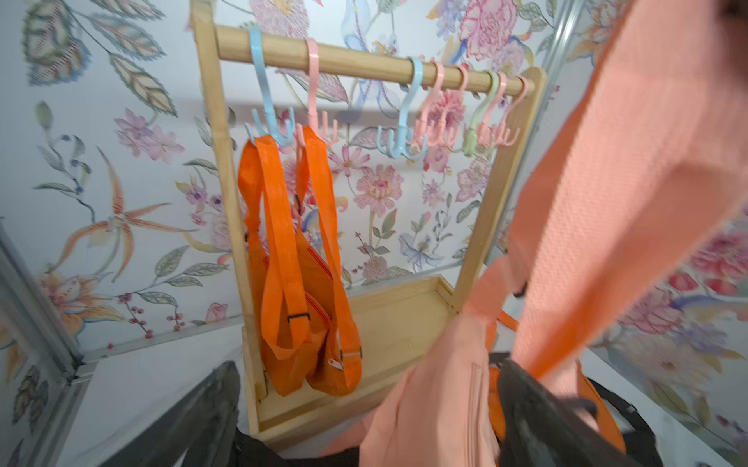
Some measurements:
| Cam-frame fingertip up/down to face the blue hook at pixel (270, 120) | up |
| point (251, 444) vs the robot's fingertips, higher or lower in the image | lower |
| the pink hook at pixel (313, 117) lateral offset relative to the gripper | left 2.7 inches |
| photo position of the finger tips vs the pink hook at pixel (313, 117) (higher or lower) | lower |
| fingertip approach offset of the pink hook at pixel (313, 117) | 11.2 inches |
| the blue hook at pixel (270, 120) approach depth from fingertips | 10.5 inches |
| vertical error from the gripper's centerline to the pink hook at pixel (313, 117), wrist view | up 2.2 inches |
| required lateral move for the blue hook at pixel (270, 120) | left |
